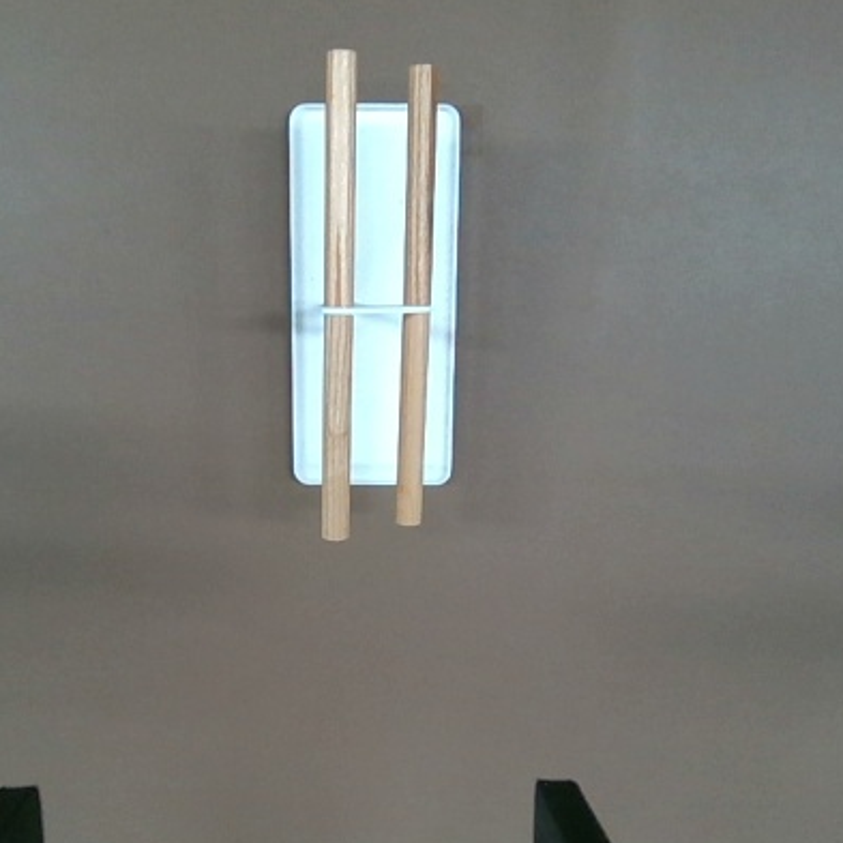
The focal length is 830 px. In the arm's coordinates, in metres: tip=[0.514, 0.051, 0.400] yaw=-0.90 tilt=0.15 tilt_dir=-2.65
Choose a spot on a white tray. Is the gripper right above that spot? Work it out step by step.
White tray: at (378, 239)
Spot straight below the gripper: (338, 483)
Offset right in the picture ≈ 0.024 m
Offset up in the picture ≈ 0.129 m
Picture right, in the arm's axes = (cos(yaw), sin(yaw)) = (cos(-0.90), sin(-0.90)) = (0.622, -0.783)
Picture up, in the arm's axes = (-sin(yaw), cos(yaw)) = (0.783, 0.622)
Move = offset right × picture right + offset up × picture up = 0.024 × (0.622, -0.783) + 0.129 × (0.783, 0.622) = (0.116, 0.061) m
Target = tip + move = (0.514, 0.051) + (0.116, 0.061) = (0.630, 0.112) m
Distance to move = √(0.116² + 0.061²) = 0.131 m
Lined up (within 0.02 m)? 0.131 ≥ 0.02, so no
